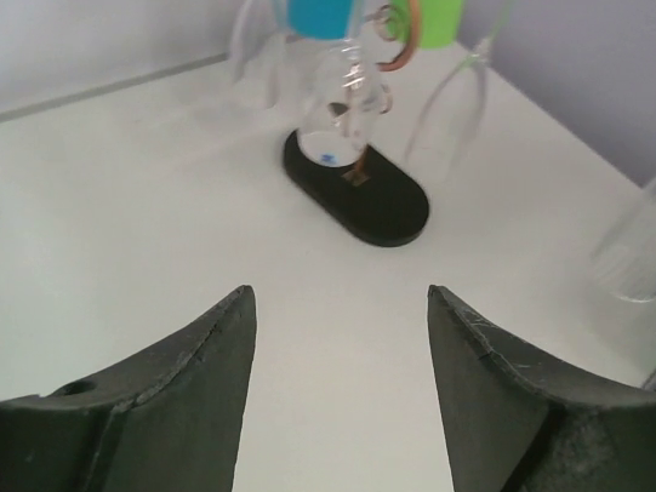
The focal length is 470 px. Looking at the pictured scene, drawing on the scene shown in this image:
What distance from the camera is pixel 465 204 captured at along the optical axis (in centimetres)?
63.0

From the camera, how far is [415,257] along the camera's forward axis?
0.568 m

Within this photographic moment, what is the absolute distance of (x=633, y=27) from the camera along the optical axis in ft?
2.191

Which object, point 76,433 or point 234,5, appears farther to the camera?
point 234,5

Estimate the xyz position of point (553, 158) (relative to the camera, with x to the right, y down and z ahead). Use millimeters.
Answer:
(350, -136, 712)

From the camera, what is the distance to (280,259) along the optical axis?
21.32 inches

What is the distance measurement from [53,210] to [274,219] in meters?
0.247

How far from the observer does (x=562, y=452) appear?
0.057 metres

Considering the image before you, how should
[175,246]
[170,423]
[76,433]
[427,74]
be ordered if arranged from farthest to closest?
[427,74], [175,246], [170,423], [76,433]

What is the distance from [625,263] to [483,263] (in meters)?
0.204

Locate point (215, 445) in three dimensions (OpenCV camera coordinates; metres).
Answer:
(-0.024, 0.043, 0.103)

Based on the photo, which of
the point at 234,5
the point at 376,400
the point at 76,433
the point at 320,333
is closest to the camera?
the point at 76,433

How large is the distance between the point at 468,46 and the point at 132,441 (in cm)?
98.4

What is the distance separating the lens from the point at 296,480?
41.6cm

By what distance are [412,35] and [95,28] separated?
439 millimetres

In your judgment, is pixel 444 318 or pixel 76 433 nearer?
pixel 76 433

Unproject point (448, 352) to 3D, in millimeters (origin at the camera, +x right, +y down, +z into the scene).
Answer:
(31, 27, 120)

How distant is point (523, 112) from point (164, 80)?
1.869 feet

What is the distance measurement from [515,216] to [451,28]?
0.863 ft

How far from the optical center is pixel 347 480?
0.421m

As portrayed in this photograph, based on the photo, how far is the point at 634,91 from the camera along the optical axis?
2.309 ft

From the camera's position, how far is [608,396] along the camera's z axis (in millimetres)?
61

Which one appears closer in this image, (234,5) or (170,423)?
(170,423)
